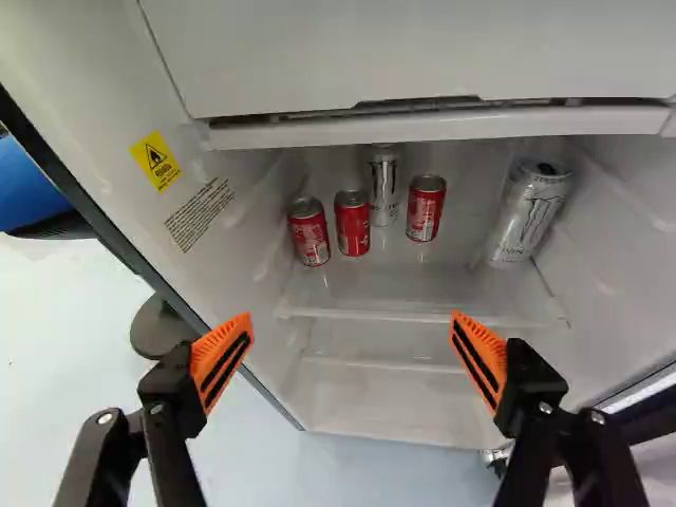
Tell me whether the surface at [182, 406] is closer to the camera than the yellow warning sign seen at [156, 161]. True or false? true
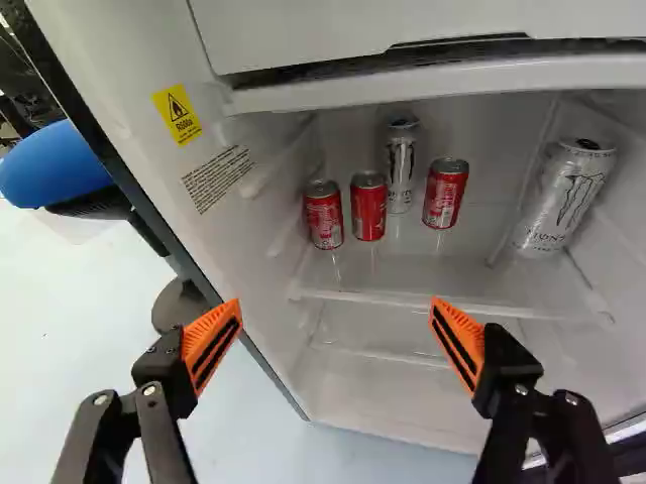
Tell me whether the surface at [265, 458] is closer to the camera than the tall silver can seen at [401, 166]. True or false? false
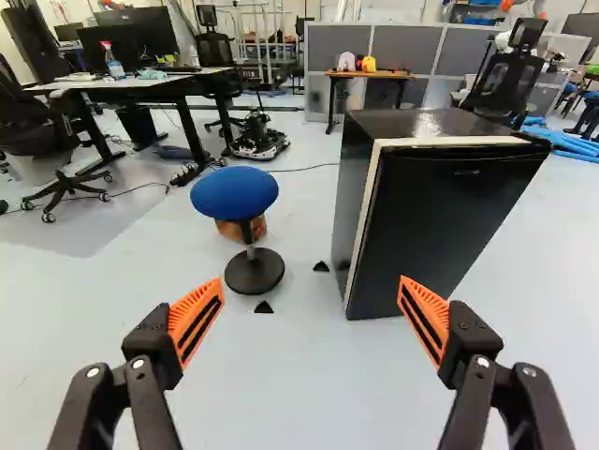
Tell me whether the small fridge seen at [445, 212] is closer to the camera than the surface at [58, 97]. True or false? true
